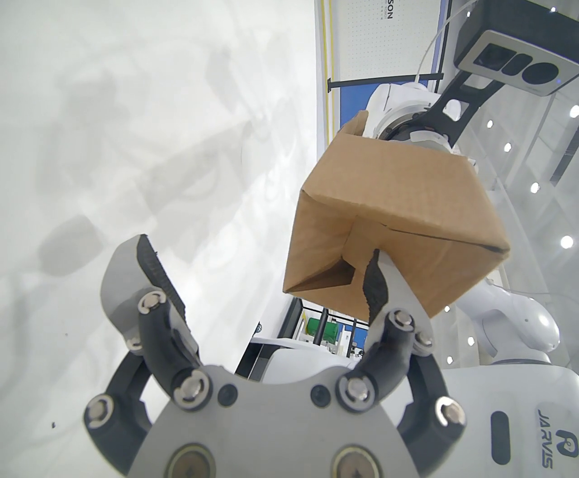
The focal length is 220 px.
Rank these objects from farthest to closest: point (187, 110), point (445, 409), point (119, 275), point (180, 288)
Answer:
point (180, 288) > point (187, 110) > point (119, 275) > point (445, 409)

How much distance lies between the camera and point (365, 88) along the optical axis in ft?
7.727

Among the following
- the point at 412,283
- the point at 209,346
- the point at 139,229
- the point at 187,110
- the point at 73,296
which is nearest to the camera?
the point at 412,283

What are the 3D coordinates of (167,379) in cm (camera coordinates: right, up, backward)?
(-3.2, -4.0, -6.2)

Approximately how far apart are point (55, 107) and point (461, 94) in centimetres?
28.0

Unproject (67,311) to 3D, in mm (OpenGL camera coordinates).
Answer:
(-131, -43, -127)

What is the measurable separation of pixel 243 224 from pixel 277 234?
0.453ft

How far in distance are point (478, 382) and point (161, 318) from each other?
499mm

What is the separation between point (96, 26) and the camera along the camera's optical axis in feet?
0.364

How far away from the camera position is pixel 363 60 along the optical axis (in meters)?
2.219

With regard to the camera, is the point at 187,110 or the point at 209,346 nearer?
the point at 187,110

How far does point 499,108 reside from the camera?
416.1cm

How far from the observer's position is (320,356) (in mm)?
523

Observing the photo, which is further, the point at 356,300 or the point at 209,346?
the point at 209,346

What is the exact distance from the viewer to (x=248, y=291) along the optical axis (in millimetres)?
360

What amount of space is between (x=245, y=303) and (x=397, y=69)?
2916mm

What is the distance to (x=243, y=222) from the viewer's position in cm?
30.7

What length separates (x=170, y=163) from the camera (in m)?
0.180

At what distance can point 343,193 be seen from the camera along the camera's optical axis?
0.086m

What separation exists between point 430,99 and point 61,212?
0.332 metres

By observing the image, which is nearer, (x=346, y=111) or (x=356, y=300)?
(x=356, y=300)

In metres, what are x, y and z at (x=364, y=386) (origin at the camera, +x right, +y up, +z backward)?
(0.023, -0.038, -0.055)

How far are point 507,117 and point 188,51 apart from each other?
21.317ft
